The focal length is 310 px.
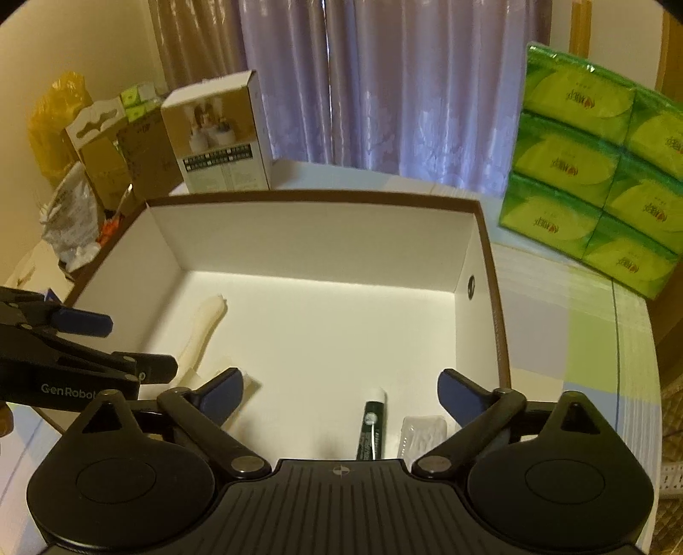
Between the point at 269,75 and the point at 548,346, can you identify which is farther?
the point at 269,75

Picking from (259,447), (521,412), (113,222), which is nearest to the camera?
(521,412)

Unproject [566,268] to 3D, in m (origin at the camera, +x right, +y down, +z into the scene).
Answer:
(0.291, -0.035, 0.337)

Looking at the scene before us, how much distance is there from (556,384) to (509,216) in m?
0.228

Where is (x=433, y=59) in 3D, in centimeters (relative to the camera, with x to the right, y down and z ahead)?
(34.7, -87.9, 91.2)

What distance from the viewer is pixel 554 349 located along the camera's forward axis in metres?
0.270

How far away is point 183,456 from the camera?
0.055 metres

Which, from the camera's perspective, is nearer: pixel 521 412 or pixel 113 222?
pixel 521 412

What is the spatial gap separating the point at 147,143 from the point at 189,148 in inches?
30.22

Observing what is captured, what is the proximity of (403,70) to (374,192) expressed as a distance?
44.62 inches

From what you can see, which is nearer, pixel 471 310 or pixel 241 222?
pixel 471 310

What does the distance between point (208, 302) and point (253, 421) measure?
14.5cm

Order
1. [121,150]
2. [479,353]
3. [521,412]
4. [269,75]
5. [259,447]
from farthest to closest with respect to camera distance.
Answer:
[269,75] → [121,150] → [259,447] → [479,353] → [521,412]

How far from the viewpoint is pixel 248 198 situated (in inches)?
10.87

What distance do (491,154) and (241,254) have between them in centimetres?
114.9

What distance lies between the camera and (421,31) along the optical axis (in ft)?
2.785

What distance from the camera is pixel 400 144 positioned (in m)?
1.275

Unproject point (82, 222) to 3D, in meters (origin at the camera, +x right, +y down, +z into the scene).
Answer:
(-0.910, -0.256, 0.831)

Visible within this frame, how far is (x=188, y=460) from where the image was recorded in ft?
0.177

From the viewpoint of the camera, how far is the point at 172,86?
134.5cm

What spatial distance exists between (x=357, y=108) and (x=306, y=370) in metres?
1.255

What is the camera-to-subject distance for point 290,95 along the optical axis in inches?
48.20

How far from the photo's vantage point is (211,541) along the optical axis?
3.5 centimetres
